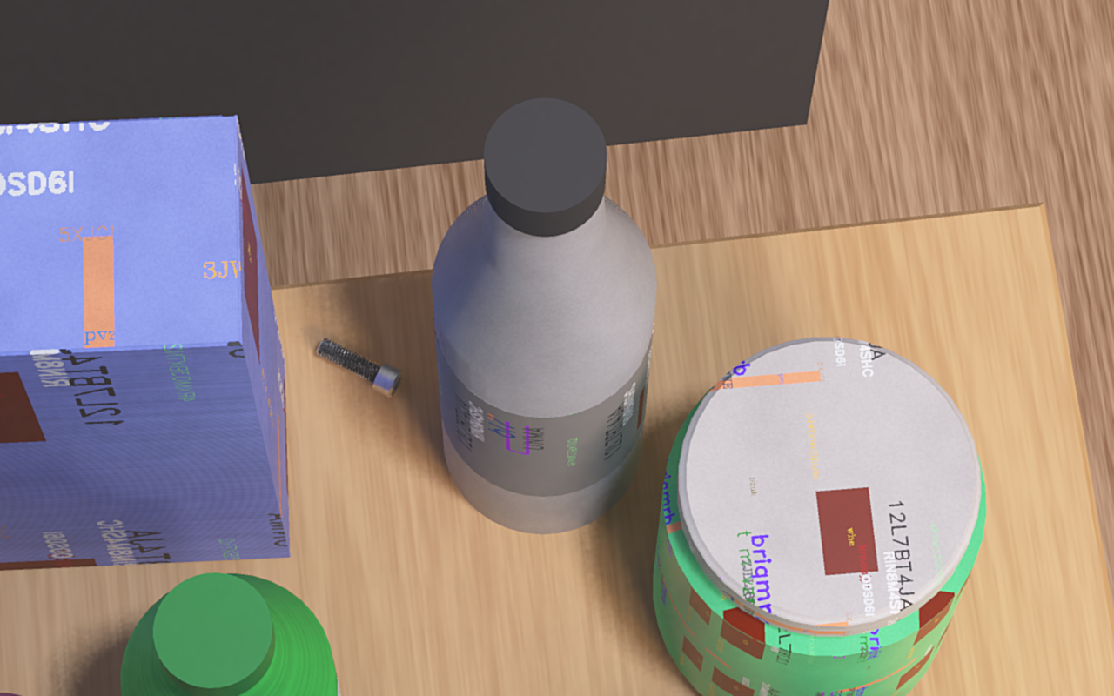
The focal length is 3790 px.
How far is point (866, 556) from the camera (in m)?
1.00
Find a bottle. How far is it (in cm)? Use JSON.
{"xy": [543, 328], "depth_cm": 97.9}
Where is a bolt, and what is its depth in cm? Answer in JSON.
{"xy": [363, 367], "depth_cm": 114.0}
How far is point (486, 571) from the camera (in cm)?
112.7
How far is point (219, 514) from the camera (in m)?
1.08
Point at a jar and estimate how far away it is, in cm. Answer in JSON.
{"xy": [816, 525], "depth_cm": 100.8}
